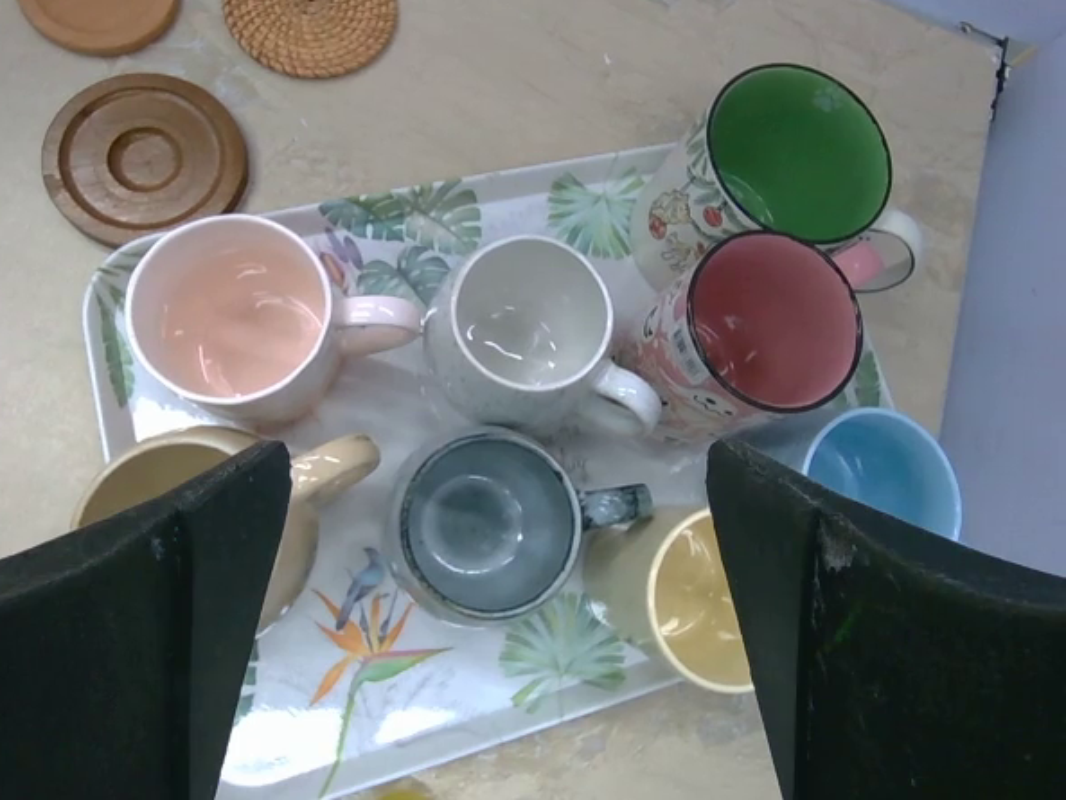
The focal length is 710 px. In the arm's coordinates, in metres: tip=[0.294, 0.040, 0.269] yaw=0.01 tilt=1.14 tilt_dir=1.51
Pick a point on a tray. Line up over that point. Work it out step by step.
Tray: pixel (373, 702)
Spot straight below the gripper: (434, 515)
Offset right in the picture ≈ -0.029 m
Offset up in the picture ≈ -0.096 m
Picture right, in the arm's axes = (cos(yaw), sin(yaw)) = (cos(0.01), sin(0.01)) = (1.000, 0.010)
Picture up, in the arm's axes = (-sin(yaw), cos(yaw)) = (-0.010, 1.000)
Move = offset right · picture right + offset up · picture up = -0.029 · (1.000, 0.010) + (-0.096) · (-0.010, 1.000) = (-0.028, -0.096) m
Target = tip + move = (0.294, 0.040) + (-0.028, -0.096) = (0.266, -0.056) m
Distance to move = √((-0.028)² + (-0.096)²) = 0.100 m
Already lined up (within 0.02 m)? 0.100 ≥ 0.02, so no
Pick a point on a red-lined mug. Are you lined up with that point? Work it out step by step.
Red-lined mug: pixel (752, 340)
Spot straight below the gripper: (434, 515)
Offset right in the picture ≈ 0.171 m
Offset up in the picture ≈ 0.093 m
Picture right, in the arm's axes = (cos(yaw), sin(yaw)) = (cos(0.01), sin(0.01)) = (1.000, 0.010)
Picture up, in the arm's axes = (-sin(yaw), cos(yaw)) = (-0.010, 1.000)
Move = offset right · picture right + offset up · picture up = 0.171 · (1.000, 0.010) + 0.093 · (-0.010, 1.000) = (0.170, 0.095) m
Target = tip + move = (0.294, 0.040) + (0.170, 0.095) = (0.464, 0.135) m
Distance to move = √(0.170² + 0.095²) = 0.195 m
Lined up (within 0.02 m)? 0.195 ≥ 0.02, so no
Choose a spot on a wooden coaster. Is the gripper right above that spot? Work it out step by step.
Wooden coaster: pixel (308, 0)
Spot straight below the gripper: (434, 515)
Offset right in the picture ≈ -0.087 m
Offset up in the picture ≈ 0.321 m
Picture right, in the arm's axes = (cos(yaw), sin(yaw)) = (cos(0.01), sin(0.01)) = (1.000, 0.010)
Picture up, in the arm's axes = (-sin(yaw), cos(yaw)) = (-0.010, 1.000)
Move = offset right · picture right + offset up · picture up = -0.087 · (1.000, 0.010) + 0.321 · (-0.010, 1.000) = (-0.090, 0.320) m
Target = tip + move = (0.294, 0.040) + (-0.090, 0.320) = (0.204, 0.360) m
Distance to move = √((-0.090)² + 0.320²) = 0.332 m
Lined up (within 0.02 m)? 0.332 ≥ 0.02, so no
